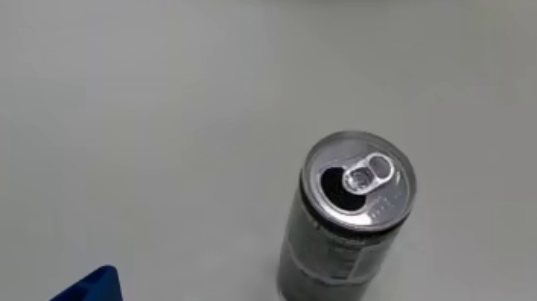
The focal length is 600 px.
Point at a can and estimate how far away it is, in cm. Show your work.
Location: (347, 225)
Endpoints: (293, 201), (388, 248)
Size in the image = √((388 − 293)² + (248 − 201)²) = 106 px
Actual size ≈ 4.9 cm
Depth = focal length × actual size ÷ size in the image = 600 × 4.9 ÷ 106 = 27.7 cm
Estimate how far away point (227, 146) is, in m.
0.390
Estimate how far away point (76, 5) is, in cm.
44.3
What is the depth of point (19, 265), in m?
0.316
